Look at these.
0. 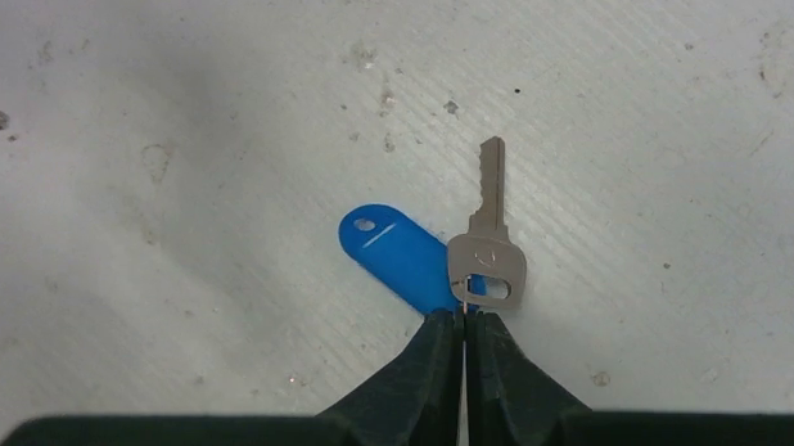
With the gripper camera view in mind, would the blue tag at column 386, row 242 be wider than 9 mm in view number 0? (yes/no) yes
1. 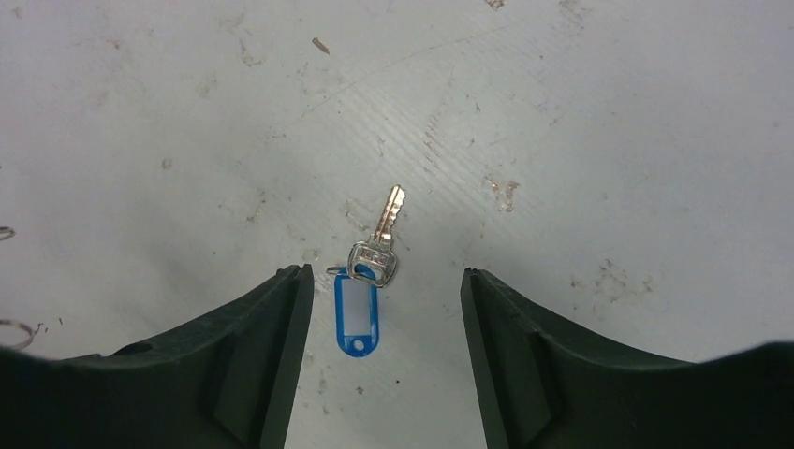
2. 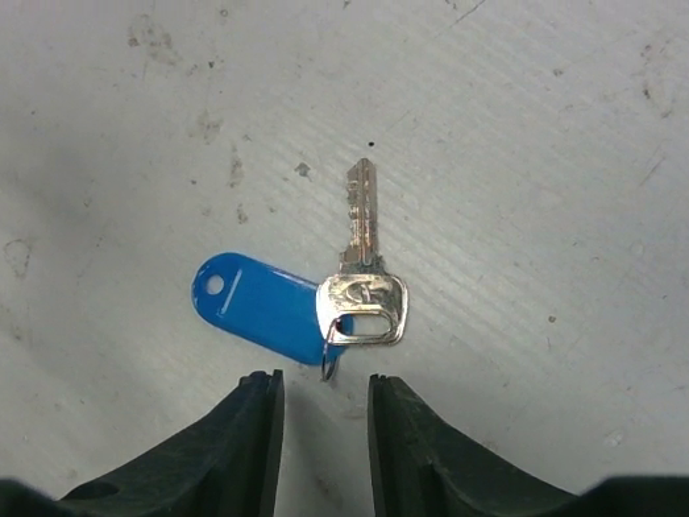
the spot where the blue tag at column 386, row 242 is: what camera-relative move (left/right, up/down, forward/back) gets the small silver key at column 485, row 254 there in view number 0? left 29 mm, then up 4 mm, then forward 1 mm
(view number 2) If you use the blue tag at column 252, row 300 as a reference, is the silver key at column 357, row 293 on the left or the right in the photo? right
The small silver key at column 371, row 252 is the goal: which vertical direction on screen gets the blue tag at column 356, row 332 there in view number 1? up
